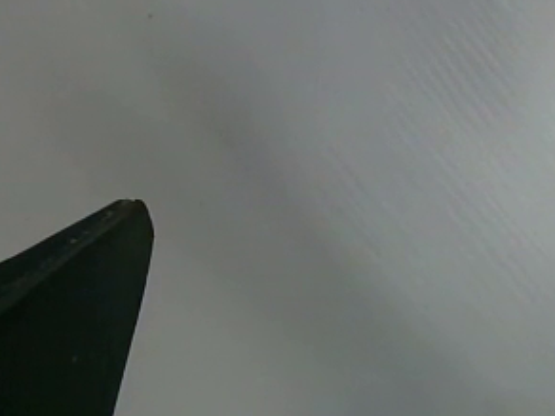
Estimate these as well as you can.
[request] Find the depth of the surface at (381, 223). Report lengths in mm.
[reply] 327 mm.
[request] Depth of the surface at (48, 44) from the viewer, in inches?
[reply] 13.1 in.
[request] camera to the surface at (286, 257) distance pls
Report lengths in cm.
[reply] 34.2 cm.
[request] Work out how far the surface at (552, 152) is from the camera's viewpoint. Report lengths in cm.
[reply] 30.0 cm.
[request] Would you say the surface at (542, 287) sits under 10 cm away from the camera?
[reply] Nope.
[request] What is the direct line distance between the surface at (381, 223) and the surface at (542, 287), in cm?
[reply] 7.6 cm.
